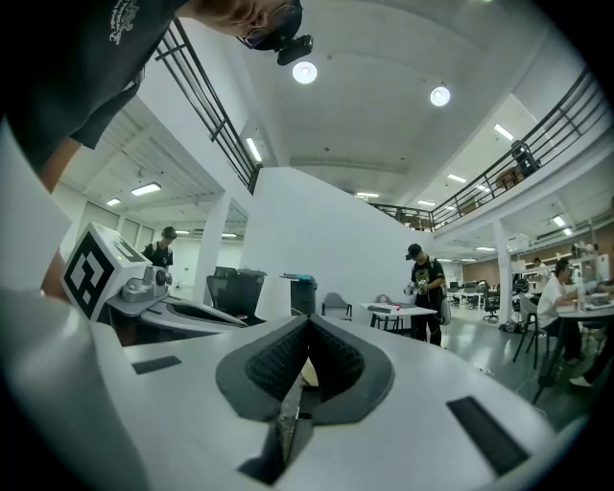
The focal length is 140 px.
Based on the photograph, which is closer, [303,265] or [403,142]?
[303,265]

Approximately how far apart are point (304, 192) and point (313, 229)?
881 millimetres

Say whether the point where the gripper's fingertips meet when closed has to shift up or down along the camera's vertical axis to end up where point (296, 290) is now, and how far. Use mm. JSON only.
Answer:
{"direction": "down", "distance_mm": 581}

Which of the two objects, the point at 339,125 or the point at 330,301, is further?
the point at 339,125

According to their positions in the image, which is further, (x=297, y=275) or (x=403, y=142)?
(x=403, y=142)

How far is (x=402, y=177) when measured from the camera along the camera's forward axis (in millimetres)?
5666

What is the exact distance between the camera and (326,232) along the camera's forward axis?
2.84m

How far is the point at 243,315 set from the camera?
66.17 inches

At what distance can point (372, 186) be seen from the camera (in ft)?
21.85

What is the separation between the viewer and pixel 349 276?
104.12 inches

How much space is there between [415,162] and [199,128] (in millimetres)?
6697

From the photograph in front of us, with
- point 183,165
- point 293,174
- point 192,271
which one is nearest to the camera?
point 183,165

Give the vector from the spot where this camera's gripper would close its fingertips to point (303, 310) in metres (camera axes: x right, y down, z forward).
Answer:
(-0.047, 0.849, 1.731)

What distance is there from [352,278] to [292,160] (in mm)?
5494

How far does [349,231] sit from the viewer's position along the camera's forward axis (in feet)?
9.29

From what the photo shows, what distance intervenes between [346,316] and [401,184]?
21.455 feet

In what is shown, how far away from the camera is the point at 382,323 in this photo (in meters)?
2.34

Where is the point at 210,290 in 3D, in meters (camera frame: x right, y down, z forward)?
(-1.150, 0.557, 1.485)

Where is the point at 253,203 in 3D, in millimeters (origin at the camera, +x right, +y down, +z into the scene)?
(-1220, -893, 3103)

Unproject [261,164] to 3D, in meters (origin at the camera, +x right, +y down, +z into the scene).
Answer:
(-1.270, -2.166, 3.594)

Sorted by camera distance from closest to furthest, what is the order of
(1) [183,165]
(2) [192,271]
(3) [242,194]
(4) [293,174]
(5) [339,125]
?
1. (1) [183,165]
2. (3) [242,194]
3. (4) [293,174]
4. (5) [339,125]
5. (2) [192,271]

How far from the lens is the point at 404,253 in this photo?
108.72 inches

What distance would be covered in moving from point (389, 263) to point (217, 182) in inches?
136.68

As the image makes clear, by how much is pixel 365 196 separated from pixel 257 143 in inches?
223.57

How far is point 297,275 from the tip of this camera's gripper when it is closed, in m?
1.95

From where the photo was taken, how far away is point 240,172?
9.468 ft

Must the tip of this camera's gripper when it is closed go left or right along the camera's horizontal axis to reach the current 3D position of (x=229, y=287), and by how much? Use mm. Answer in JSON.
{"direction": "left", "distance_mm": 1024}
